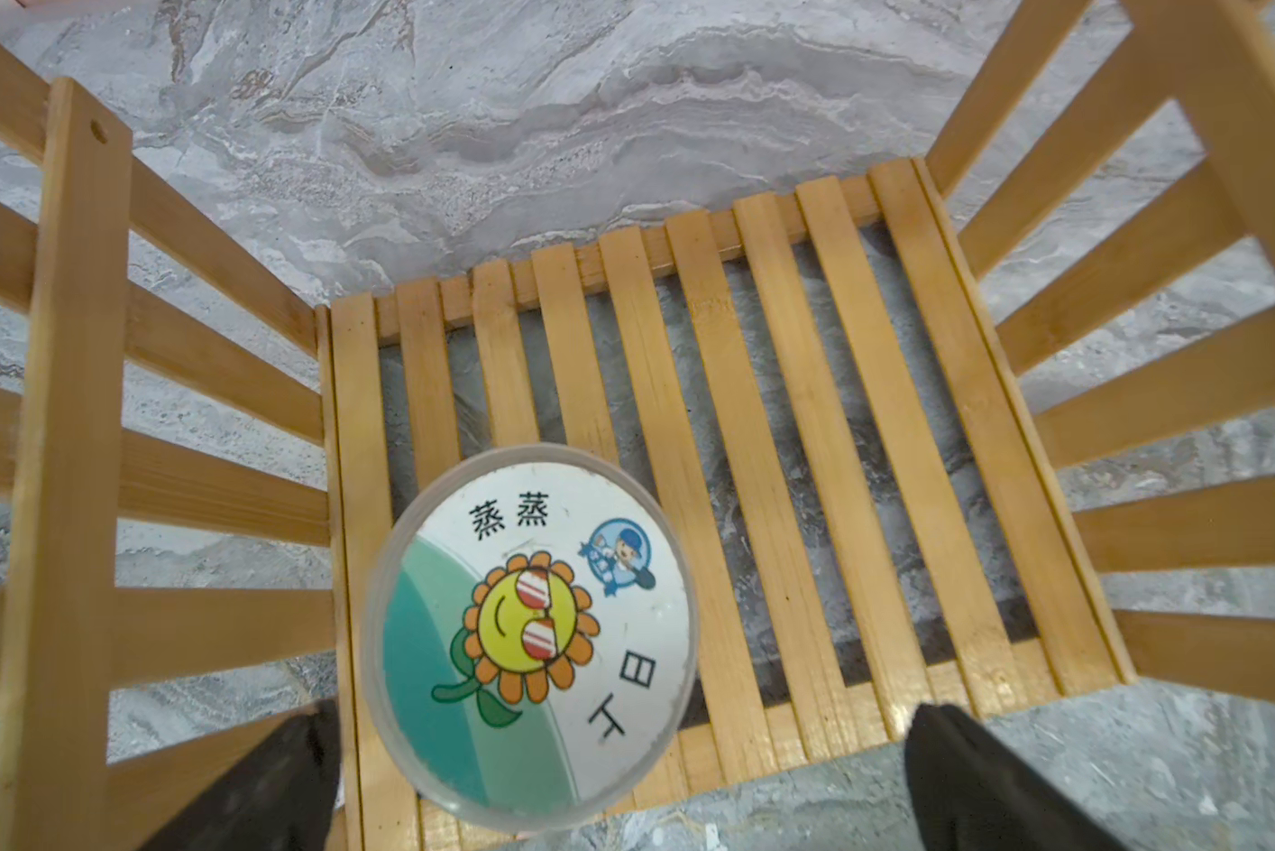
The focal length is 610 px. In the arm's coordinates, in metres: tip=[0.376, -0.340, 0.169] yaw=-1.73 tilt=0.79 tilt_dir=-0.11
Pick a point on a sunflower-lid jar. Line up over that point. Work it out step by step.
Sunflower-lid jar: at (536, 639)
Where the gripper would land: (632, 686)
Error right in the image: about -0.024 m
Error up in the image: about 0.009 m
Image right, in the arm's axes = (cos(yaw), sin(yaw)) = (cos(-1.73), sin(-1.73)) = (-0.159, -0.987)
Image up, in the arm's axes = (-sin(yaw), cos(yaw)) = (0.987, -0.159)
Move = error right * image right + error up * image up = -0.024 * (-0.159, -0.987) + 0.009 * (0.987, -0.159) = (0.013, 0.022) m
New position = tip + move = (0.376, -0.340) + (0.013, 0.022) = (0.389, -0.318) m
Length of the move = sqrt(0.013^2 + 0.022^2) = 0.026 m
Lined up to begin with (within 0.02 m)? 0.026 >= 0.02, so no
